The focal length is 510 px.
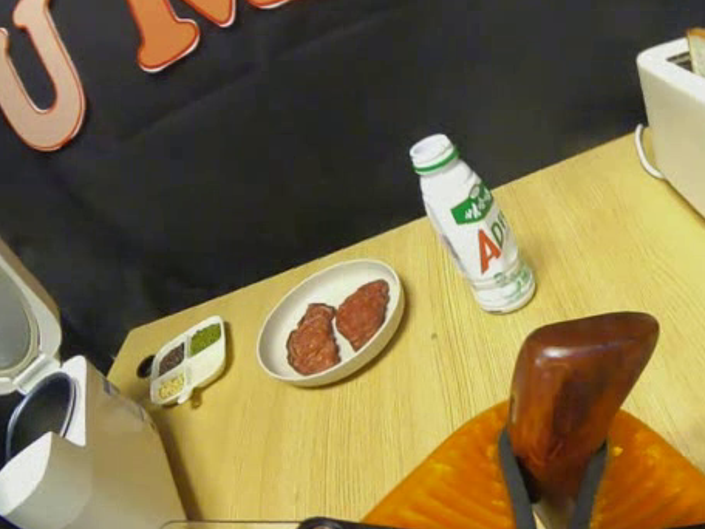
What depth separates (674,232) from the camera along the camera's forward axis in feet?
1.297

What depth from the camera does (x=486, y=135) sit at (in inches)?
26.64

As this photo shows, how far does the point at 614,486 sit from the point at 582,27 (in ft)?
2.196

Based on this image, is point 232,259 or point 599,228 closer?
point 599,228

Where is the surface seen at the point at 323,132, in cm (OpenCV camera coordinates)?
(-4.9, -21.3, 70.7)

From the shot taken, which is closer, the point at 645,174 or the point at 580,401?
the point at 580,401

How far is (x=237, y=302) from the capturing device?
790 mm

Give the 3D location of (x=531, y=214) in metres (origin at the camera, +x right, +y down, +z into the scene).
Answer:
(0.211, -0.066, 0.557)

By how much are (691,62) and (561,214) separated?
248 mm

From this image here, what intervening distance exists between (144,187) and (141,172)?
33mm

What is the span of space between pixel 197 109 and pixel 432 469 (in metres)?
0.722

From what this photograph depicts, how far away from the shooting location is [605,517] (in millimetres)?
80

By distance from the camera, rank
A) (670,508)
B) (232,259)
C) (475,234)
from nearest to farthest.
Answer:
1. (670,508)
2. (475,234)
3. (232,259)

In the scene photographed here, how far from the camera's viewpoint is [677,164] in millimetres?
389

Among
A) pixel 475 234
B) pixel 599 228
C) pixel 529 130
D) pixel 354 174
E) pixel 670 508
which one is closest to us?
pixel 670 508

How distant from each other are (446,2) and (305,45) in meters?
0.204

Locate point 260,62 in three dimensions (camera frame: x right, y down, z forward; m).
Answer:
(-0.150, -0.306, 0.647)

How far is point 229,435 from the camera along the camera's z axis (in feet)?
1.753

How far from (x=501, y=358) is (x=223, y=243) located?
0.600 metres

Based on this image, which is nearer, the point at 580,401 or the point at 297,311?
the point at 580,401

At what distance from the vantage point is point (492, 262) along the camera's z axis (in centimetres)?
41.4

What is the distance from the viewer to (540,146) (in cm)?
67.6

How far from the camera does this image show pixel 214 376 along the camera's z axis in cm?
62.9
